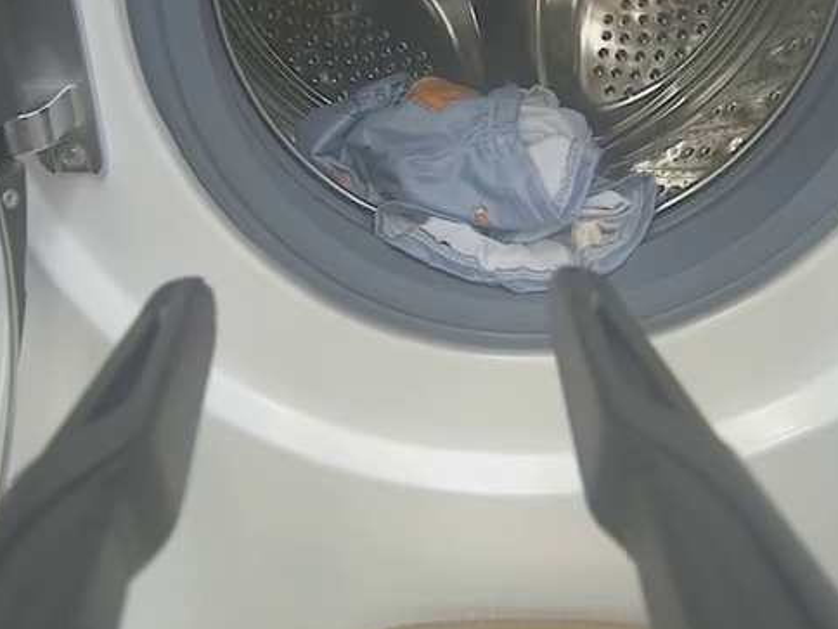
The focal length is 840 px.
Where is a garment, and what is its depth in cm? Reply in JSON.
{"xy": [470, 165], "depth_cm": 46.7}
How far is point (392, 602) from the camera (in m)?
0.49
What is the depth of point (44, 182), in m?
0.38
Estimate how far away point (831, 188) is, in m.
0.37
